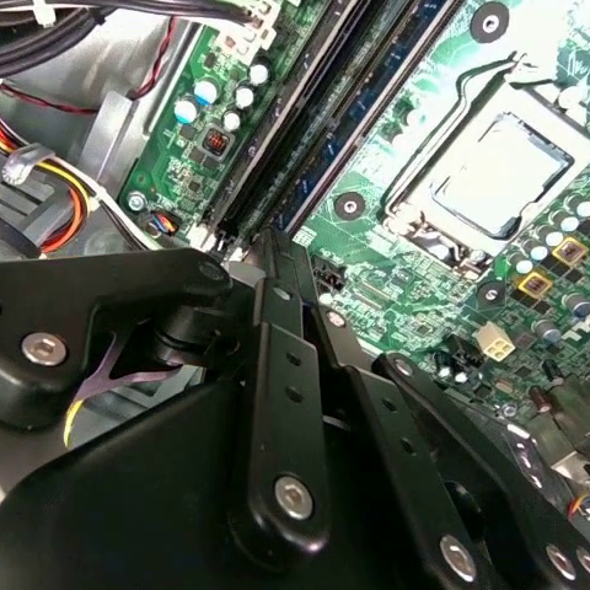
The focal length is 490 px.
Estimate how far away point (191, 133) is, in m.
0.18
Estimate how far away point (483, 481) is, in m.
0.10
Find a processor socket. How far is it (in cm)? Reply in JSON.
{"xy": [505, 153], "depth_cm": 17.3}
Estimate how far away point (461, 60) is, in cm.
16.3
